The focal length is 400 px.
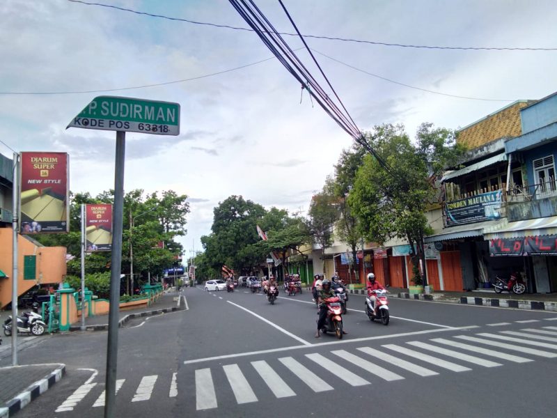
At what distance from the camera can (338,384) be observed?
5879 millimetres

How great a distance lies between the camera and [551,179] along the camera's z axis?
55.2 feet

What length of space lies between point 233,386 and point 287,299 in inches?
765

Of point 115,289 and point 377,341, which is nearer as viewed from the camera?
point 115,289

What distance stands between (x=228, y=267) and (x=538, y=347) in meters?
54.0

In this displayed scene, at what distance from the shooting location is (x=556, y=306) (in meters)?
13.3

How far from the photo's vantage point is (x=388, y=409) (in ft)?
15.7

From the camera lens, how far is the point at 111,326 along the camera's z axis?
3.30 m

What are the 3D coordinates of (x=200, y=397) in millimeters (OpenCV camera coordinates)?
(-1112, 2673, 5727)

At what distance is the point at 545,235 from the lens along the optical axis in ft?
47.7

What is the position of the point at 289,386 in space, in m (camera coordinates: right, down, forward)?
(0.17, 2.61, 5.91)

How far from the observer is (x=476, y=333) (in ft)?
30.6

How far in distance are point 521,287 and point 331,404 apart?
1609 centimetres

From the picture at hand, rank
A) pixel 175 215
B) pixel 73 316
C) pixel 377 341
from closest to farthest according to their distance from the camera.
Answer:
pixel 377 341 → pixel 73 316 → pixel 175 215

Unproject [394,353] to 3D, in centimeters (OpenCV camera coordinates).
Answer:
(220, 275, 767)

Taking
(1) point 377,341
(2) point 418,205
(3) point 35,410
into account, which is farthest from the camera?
(2) point 418,205

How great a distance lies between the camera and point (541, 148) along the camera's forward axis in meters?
17.1

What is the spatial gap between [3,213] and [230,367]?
74.2 feet

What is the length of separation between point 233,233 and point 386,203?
35.2 metres

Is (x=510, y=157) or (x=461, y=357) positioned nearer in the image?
(x=461, y=357)

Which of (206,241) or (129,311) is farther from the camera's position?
(206,241)

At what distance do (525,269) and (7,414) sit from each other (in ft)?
64.5

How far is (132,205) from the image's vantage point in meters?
26.2
